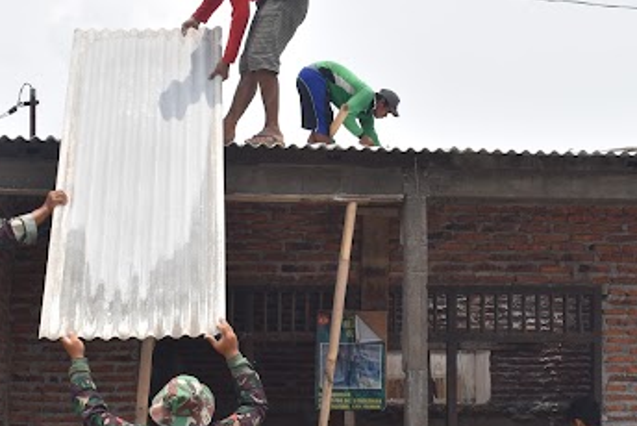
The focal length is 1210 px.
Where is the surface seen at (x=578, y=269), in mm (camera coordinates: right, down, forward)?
(1832, 395, 8451)

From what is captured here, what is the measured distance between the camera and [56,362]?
27.3 ft

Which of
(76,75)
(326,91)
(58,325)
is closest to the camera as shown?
(58,325)

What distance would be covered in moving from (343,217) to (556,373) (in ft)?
9.82

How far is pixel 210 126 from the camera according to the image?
686 centimetres

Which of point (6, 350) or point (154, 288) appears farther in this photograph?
point (6, 350)

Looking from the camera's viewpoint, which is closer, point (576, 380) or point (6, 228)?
point (6, 228)

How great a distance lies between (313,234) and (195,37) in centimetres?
168

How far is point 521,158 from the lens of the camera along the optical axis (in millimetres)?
6993

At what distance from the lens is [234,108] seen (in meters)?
8.34

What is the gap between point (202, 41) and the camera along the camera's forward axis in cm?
749

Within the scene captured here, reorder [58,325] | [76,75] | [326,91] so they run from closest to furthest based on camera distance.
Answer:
[58,325], [76,75], [326,91]

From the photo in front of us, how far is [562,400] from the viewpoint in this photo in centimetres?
857

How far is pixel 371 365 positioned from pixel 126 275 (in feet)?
8.49

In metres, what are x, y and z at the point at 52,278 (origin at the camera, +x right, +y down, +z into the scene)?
(-1.31, 0.33, 6.11)

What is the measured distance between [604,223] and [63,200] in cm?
393

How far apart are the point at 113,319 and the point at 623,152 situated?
120 inches

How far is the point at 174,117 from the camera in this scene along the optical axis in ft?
22.9

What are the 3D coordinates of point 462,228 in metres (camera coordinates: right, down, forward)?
(1.01, 0.11, 8.49)

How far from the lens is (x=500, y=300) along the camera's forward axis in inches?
339

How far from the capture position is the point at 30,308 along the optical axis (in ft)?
27.2

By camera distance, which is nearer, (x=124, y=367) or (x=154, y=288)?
(x=154, y=288)

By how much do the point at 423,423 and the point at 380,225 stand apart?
2.05 metres
